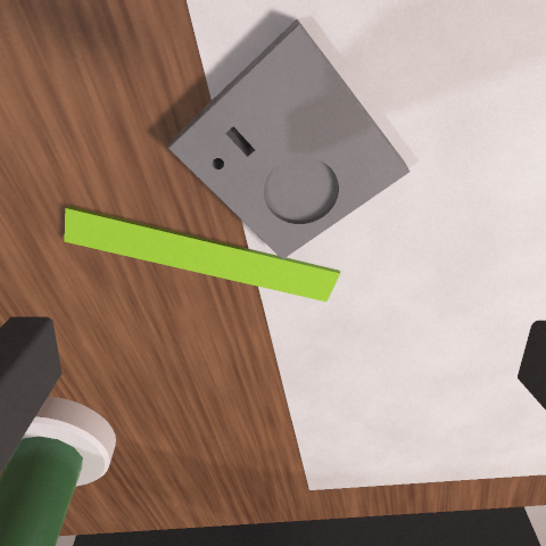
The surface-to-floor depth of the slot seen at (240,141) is 0.9 centimeters.
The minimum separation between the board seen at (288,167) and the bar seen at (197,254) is 0.6 centimeters.
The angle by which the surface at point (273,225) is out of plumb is 90°.
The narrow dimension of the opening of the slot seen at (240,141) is 0.5 centimeters.
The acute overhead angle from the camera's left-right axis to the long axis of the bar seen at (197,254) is 16°.
